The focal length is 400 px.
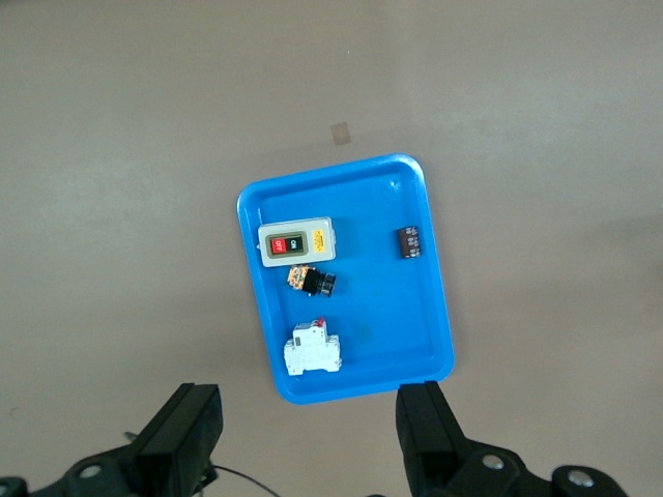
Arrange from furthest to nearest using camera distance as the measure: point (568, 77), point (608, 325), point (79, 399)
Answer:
point (79, 399) > point (608, 325) > point (568, 77)

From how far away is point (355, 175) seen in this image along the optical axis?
56.4 centimetres

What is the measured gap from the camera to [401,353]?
1.992 feet

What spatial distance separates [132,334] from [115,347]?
0.035 metres

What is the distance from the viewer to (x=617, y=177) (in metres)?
0.558

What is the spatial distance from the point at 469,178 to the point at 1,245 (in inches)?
28.23

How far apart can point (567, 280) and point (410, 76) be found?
1.211ft

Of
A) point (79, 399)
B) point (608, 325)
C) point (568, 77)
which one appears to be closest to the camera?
point (568, 77)

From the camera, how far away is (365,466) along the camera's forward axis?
632 millimetres

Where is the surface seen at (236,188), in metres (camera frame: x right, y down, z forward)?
(-0.144, -0.094, 0.588)

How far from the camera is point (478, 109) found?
55.7 centimetres

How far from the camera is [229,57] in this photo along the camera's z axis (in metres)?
0.565

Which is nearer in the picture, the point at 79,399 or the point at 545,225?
the point at 545,225

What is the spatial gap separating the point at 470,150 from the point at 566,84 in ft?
0.507

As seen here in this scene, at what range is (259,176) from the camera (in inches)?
23.00

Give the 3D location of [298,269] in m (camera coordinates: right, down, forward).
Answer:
(-0.051, 0.024, 0.570)

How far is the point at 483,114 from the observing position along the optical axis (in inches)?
21.95

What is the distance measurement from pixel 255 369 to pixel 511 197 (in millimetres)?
458

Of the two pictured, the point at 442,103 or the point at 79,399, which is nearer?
the point at 442,103

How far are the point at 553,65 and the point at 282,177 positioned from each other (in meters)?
0.402

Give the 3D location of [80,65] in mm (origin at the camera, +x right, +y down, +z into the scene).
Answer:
(-369, -272, 578)

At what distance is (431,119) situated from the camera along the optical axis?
0.562 m

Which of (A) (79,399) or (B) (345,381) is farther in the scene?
(A) (79,399)
